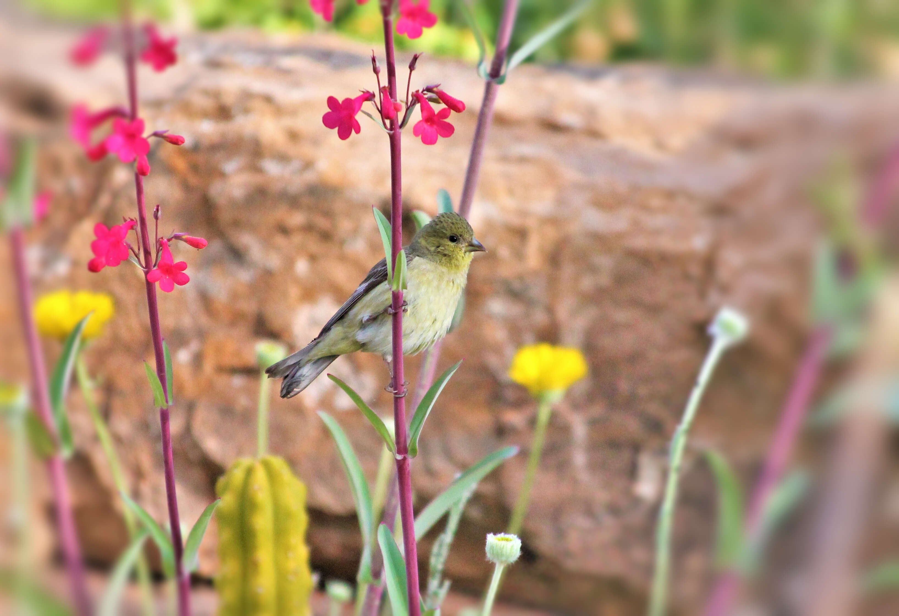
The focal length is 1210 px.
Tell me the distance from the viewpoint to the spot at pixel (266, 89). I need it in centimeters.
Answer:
73.0 centimetres
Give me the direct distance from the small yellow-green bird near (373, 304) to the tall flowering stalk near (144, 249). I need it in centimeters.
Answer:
12.4 centimetres
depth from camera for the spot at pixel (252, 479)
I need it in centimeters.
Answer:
60.8 centimetres
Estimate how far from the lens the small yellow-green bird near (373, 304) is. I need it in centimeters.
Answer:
56.0 centimetres
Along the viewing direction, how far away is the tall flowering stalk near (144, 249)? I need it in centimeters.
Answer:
47.0 centimetres
